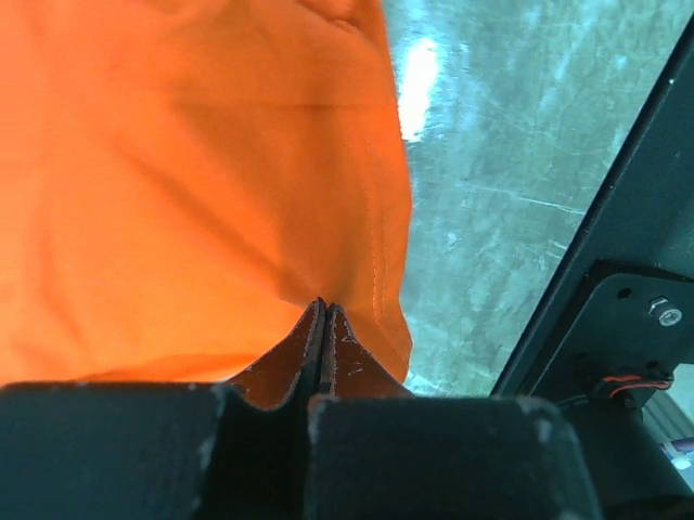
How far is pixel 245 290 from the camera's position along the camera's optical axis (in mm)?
183

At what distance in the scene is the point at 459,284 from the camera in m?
0.197

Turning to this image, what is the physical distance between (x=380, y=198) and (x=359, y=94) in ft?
0.130

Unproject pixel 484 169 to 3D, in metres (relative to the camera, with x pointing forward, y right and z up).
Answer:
(0.167, 0.055, 0.037)

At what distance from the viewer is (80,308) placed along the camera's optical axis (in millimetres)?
187

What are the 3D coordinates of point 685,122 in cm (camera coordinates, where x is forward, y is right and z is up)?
(15.7, 12.7, 5.2)

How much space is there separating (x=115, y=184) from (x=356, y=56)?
100 mm

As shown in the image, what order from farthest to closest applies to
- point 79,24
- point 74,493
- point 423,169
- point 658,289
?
1. point 658,289
2. point 423,169
3. point 79,24
4. point 74,493

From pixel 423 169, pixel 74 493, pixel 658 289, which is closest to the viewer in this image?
pixel 74 493

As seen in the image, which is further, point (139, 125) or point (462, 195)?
point (462, 195)

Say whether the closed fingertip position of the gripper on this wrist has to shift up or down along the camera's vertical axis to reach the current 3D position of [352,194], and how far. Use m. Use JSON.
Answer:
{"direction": "up", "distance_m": 0.044}

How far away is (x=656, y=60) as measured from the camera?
0.148 metres

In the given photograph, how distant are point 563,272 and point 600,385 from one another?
0.076 meters

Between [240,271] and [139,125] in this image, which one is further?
[240,271]

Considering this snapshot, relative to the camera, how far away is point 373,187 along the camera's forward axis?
0.536ft

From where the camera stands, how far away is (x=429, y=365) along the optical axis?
225 millimetres

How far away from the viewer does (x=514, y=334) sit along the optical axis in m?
0.216

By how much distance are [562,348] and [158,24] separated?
22.2cm

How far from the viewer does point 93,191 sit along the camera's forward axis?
0.161 metres

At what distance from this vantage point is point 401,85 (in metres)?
0.149

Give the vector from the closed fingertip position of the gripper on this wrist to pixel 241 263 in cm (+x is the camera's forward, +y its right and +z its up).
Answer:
(2.7, -3.7, 1.7)

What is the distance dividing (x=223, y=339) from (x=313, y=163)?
94mm

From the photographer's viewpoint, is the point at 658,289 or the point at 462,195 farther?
the point at 658,289

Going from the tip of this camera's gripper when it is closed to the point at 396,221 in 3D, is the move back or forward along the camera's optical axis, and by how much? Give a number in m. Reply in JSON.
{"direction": "forward", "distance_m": 0.024}

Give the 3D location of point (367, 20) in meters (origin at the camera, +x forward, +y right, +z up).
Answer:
(0.135, 0.007, 0.078)

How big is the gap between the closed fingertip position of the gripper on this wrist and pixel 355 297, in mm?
32
